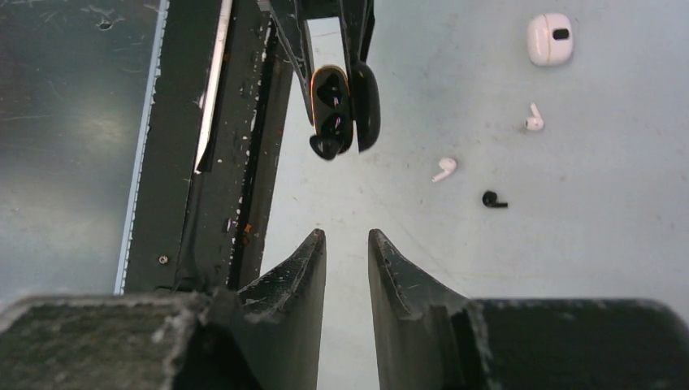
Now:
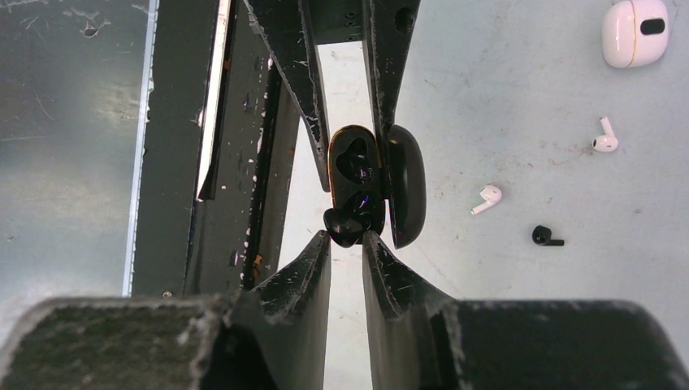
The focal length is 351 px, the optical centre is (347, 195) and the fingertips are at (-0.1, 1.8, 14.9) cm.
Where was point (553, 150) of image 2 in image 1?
[496, 130]
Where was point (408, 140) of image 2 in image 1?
[370, 77]
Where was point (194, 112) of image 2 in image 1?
[196, 95]
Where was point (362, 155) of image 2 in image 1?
[335, 87]
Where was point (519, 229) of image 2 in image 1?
[472, 194]
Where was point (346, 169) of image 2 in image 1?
[324, 96]
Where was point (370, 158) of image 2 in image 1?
[342, 89]
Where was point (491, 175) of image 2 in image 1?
[447, 150]
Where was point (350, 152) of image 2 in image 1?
[327, 85]
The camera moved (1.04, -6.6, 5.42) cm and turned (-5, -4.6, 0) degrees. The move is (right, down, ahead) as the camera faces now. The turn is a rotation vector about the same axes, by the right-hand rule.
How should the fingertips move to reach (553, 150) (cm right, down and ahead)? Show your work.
In image 1: (496, 130)
Lens distortion: small
Corrected for the turn = (496, 130) rotated by (5, 4.6, 0) degrees = (534, 94)
Shift in y = 94 - 150 = -56 px
Pixels from centre = 94 - 195 = -101 px
Depth = (focal length * move down - pixels from centre * move ahead) / shift = (351 * (-6.6) - (-101) * 5.42) / (-56) = (-2316.6 - (-547.42)) / (-56) = -1769.18 / (-56) = 31.6 cm
Right of the camera: about 18.8 cm
Down from the camera: about -4.1 cm
From the fingertips = (right, down, depth) - fingertips = (18.8, -4.1, 31.6) - (-0.1, 1.8, 14.9) = (18.9, -5.9, 16.7) cm
Between the fingers? no
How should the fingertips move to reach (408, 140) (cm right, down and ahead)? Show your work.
In image 1: (370, 77)
Lens distortion: small
Corrected for the turn = (370, 77) rotated by (5, 4.6, 0) degrees = (400, 41)
Shift in y = 41 - 140 = -99 px
Pixels from centre = 41 - 195 = -154 px
Depth = (focal length * move down - pixels from centre * move ahead) / shift = (351 * (-6.6) - (-154) * 5.42) / (-99) = (-2316.6 - (-834.68)) / (-99) = -1481.92 / (-99) = 15.0 cm
Right of the camera = (x - centre x) * depth / focal length = (408 - 347) * 15.0 / 351 = 2.6 cm
Down from the camera = (y - centre y) * depth / focal length = (140 - 195) * 15.0 / 351 = -2.4 cm
From the fingertips = (right, down, depth) - fingertips = (2.6, -2.4, 15.0) - (-0.1, 1.8, 14.9) = (2.7, -4.2, 0.1) cm
Between the fingers? no
